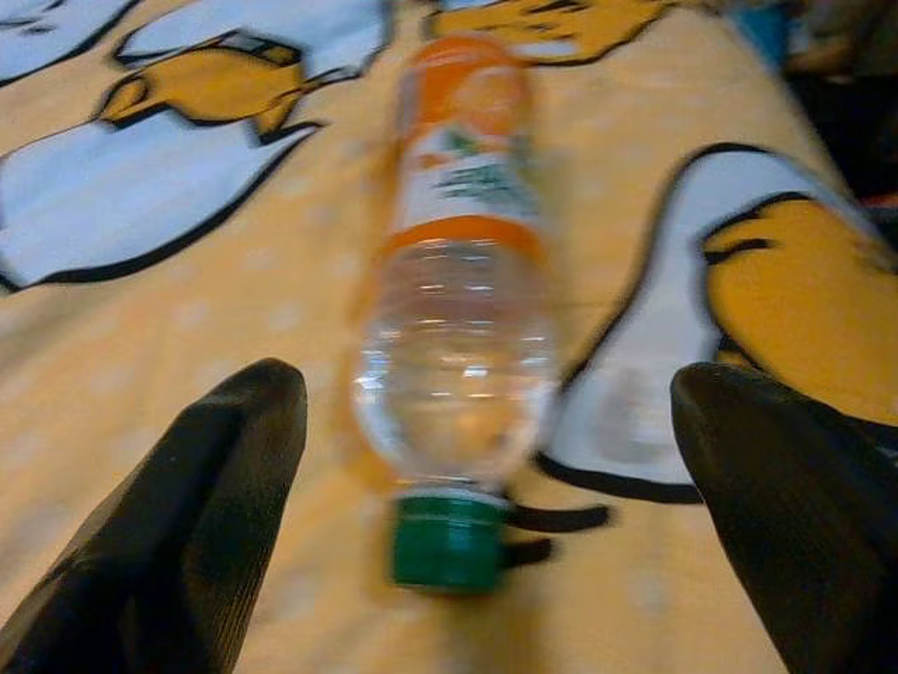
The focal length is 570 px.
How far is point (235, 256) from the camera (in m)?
0.21
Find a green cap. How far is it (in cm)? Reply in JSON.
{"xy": [446, 542], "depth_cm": 13.7}
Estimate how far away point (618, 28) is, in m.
0.32
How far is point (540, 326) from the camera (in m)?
0.16
